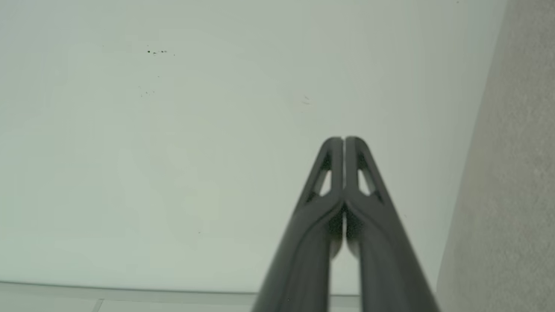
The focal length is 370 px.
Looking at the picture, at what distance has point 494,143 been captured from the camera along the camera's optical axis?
33.6 centimetres

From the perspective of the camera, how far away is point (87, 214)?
1.000 metres

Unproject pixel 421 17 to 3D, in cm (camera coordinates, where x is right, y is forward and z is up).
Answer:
(21.8, 51.8, 21.3)

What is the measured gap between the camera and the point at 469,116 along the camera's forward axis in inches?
23.76

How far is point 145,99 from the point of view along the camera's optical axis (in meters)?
0.737

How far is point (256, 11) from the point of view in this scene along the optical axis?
0.577 m

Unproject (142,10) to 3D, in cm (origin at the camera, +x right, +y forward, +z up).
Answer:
(-22.0, 62.2, 23.9)

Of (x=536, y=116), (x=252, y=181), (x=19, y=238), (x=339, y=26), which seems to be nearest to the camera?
(x=536, y=116)

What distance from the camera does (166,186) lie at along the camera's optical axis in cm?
88.4

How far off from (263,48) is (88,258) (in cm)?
86.3

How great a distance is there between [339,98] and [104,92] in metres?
0.447

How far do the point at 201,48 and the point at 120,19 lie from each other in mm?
140

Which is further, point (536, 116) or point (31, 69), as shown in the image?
point (31, 69)

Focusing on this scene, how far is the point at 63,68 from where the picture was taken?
72.7 centimetres

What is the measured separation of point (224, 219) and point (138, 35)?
0.459 meters

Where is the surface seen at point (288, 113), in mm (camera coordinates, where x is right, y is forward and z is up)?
(21, 689, 82)

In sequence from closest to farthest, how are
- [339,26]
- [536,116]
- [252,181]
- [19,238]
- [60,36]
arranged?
[536,116] < [339,26] < [60,36] < [252,181] < [19,238]

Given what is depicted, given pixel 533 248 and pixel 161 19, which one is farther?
pixel 161 19

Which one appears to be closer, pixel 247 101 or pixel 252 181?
pixel 247 101

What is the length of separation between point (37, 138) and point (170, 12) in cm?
45.7

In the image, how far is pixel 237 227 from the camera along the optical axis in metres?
0.931

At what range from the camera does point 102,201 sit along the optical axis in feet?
3.135

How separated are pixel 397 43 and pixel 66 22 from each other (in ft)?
1.855
